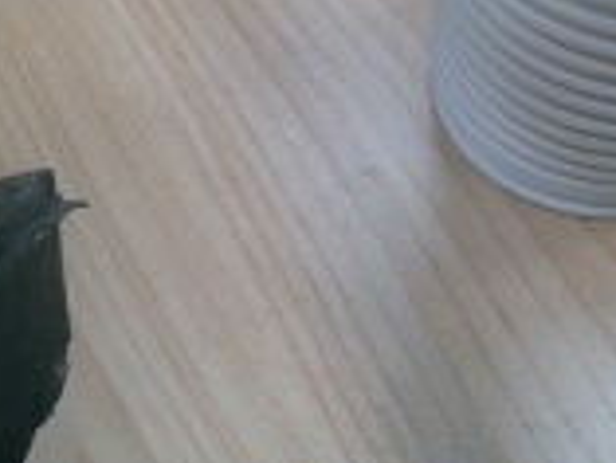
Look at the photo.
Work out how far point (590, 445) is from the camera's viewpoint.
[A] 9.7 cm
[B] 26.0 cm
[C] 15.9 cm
C
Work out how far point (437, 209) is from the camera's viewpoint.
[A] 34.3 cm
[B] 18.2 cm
B
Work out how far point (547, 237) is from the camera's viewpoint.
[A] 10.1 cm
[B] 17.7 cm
B
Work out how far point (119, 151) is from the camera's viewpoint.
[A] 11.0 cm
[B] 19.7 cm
B
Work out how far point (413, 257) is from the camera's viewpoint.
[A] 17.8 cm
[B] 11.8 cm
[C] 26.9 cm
A
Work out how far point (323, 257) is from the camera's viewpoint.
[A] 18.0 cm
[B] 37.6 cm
A
